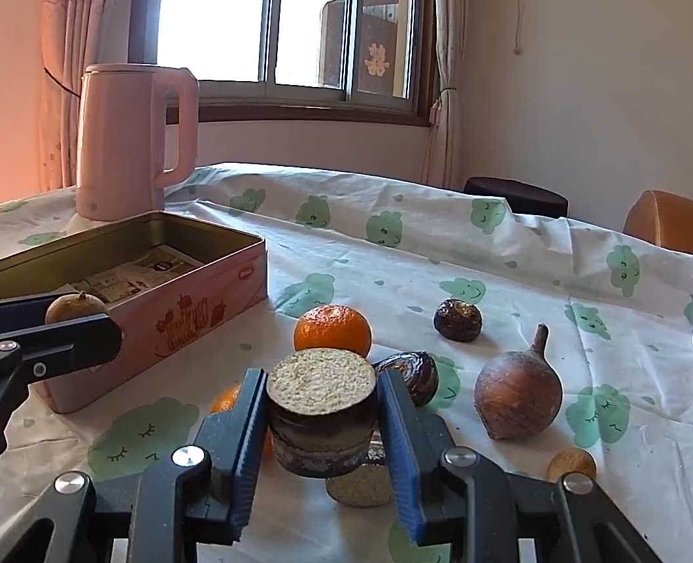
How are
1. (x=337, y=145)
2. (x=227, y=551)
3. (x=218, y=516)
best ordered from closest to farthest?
(x=218, y=516), (x=227, y=551), (x=337, y=145)

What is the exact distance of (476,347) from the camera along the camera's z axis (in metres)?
0.28

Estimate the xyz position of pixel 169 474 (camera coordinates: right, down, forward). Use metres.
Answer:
(-0.035, 0.039, 0.068)

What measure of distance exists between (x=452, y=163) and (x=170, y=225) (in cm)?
226.6

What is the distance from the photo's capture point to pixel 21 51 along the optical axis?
68.3 cm

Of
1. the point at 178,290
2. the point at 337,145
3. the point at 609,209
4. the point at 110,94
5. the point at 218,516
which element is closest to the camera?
the point at 218,516

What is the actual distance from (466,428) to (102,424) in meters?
0.19

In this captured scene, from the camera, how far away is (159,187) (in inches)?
19.77

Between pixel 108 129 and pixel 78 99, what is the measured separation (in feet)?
2.12

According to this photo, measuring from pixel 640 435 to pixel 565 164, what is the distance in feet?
7.82

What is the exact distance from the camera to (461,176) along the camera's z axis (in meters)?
2.55

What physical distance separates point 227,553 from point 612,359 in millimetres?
295

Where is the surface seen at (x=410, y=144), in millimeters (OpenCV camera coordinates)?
(385, -797, 2242)

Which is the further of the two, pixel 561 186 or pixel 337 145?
pixel 561 186

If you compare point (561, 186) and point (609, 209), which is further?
point (561, 186)

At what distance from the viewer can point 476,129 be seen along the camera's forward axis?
2.40 m

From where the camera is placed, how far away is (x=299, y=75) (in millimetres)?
1647

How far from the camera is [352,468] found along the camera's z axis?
108 millimetres

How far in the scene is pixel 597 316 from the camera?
33.7cm

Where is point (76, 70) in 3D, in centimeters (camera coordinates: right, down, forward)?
(-71.3, -56.6, 78.3)

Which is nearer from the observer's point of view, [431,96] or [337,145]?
[337,145]

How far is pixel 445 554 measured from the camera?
0.431 ft

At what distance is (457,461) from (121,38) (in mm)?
1324
